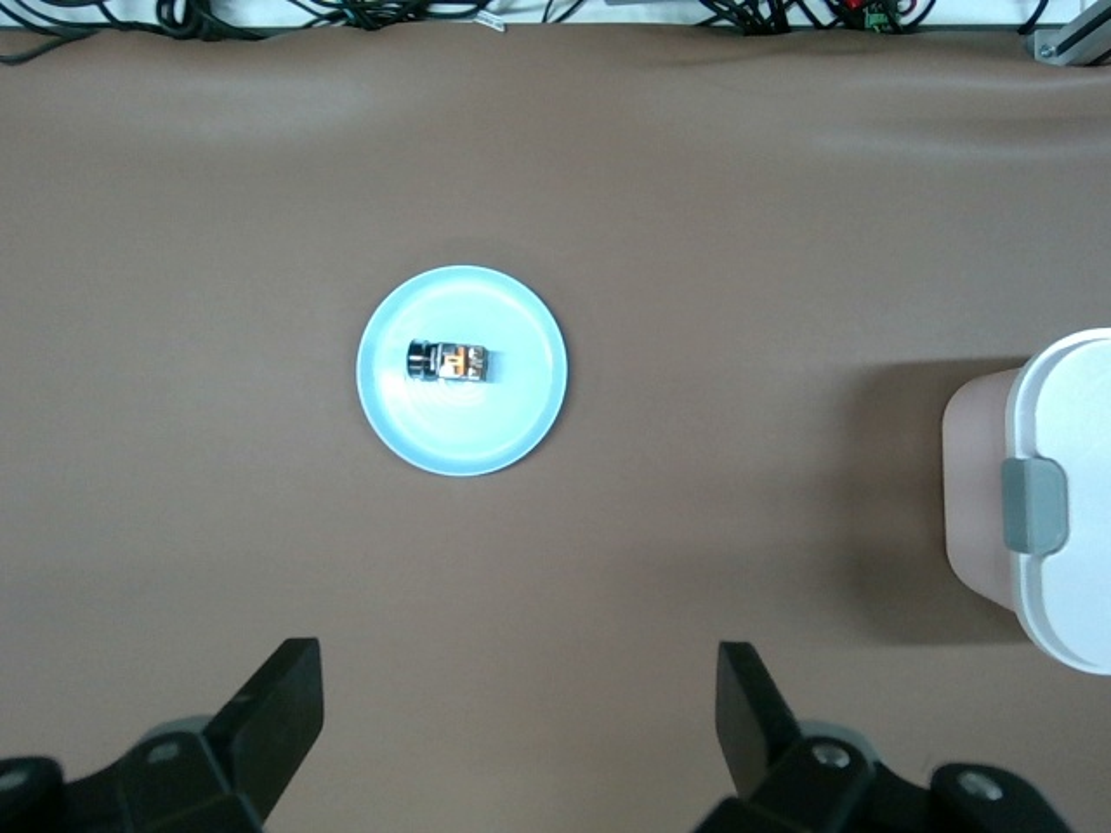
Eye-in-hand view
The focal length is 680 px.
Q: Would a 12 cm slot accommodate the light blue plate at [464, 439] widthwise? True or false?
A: false
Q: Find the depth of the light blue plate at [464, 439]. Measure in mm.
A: 608 mm
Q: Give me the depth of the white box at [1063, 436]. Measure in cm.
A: 45.1 cm
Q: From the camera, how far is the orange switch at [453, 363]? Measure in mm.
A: 574 mm
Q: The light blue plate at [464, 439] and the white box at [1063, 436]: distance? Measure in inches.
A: 17.9 in
